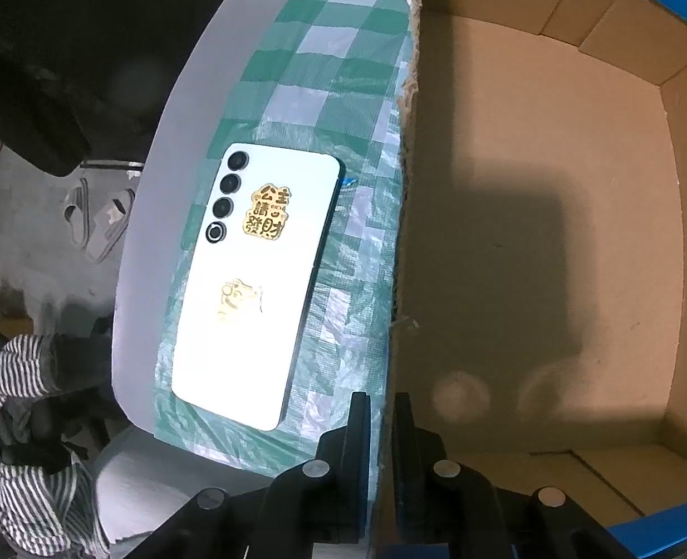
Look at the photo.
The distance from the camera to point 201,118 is 203 millimetres.
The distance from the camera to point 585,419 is 164 millimetres.
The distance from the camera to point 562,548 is 41 millimetres.
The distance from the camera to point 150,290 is 201 millimetres.
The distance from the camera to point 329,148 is 192 millimetres.
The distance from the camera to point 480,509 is 56 millimetres.
